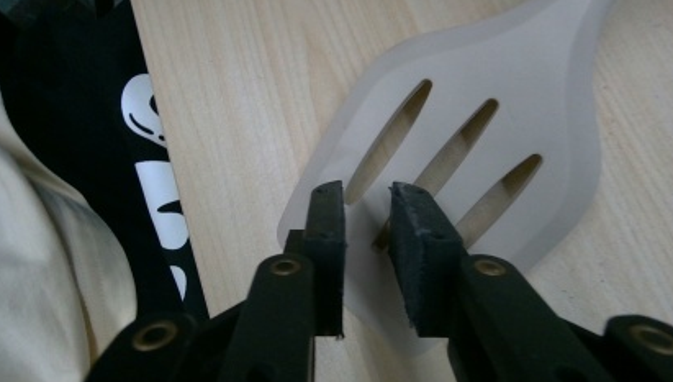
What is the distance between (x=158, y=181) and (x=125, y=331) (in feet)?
0.332

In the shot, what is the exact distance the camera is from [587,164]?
0.368 feet

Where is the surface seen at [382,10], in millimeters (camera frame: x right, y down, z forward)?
(17, -69, 135)

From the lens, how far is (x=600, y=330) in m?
0.104

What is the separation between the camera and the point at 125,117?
0.501ft

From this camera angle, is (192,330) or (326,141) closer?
(192,330)

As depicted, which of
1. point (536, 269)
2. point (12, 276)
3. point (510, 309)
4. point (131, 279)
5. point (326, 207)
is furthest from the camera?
point (131, 279)

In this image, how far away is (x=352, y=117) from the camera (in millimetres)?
124

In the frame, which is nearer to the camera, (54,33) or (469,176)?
(469,176)

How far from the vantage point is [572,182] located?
112 millimetres

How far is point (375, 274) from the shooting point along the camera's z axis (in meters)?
0.118

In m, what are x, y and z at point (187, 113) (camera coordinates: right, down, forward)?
(-0.060, -0.031, 0.144)

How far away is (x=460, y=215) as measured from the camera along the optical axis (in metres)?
0.116

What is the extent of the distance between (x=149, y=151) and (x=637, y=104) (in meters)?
0.179

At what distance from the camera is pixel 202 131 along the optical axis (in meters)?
0.141

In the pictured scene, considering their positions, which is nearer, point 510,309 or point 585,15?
point 510,309

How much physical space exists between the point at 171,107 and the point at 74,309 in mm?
88

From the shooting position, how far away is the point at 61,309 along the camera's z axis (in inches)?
5.31

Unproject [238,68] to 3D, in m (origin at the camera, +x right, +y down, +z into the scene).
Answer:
(-0.040, -0.049, 0.143)

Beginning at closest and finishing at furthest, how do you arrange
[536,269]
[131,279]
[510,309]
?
[510,309]
[536,269]
[131,279]

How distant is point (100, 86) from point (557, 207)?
0.639ft

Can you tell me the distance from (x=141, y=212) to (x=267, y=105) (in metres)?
0.083

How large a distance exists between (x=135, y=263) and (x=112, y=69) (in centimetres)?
8.9
